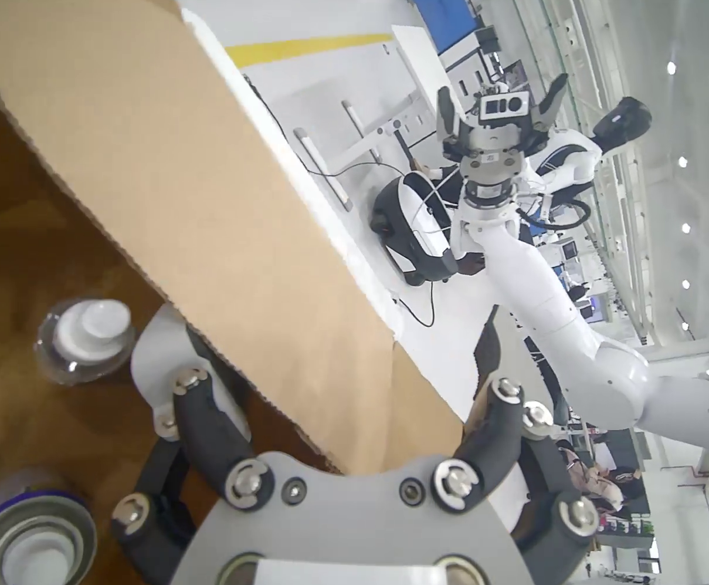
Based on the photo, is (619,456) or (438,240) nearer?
(438,240)

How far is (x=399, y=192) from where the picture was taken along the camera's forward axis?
5.503 feet

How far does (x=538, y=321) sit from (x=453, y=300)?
2310mm

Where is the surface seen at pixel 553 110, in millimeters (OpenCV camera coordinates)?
(203, -188, 273)

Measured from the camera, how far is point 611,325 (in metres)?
6.84

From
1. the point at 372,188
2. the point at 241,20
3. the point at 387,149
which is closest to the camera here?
the point at 241,20

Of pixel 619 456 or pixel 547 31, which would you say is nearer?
pixel 619 456

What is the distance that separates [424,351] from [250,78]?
1.86 meters

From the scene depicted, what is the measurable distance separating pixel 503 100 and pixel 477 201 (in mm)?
135

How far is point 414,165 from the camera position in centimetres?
247.4

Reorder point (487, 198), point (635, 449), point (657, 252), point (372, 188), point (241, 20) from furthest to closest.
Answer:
point (657, 252) > point (635, 449) > point (372, 188) > point (241, 20) > point (487, 198)

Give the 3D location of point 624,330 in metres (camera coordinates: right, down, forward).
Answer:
(6.806, 0.962, 6.669)

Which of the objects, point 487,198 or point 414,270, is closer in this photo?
point 487,198

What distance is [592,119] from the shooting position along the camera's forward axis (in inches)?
256.69

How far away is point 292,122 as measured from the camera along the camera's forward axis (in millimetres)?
1438

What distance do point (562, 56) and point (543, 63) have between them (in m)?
0.44

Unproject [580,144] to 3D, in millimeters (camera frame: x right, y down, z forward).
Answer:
(1084, -711, 1276)

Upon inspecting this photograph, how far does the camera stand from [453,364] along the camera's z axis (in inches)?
90.30

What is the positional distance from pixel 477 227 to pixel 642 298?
8.98 meters

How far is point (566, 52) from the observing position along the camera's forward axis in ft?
20.90

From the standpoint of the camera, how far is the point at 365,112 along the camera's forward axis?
2176 millimetres

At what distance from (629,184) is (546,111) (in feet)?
27.17

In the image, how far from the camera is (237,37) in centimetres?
129.4
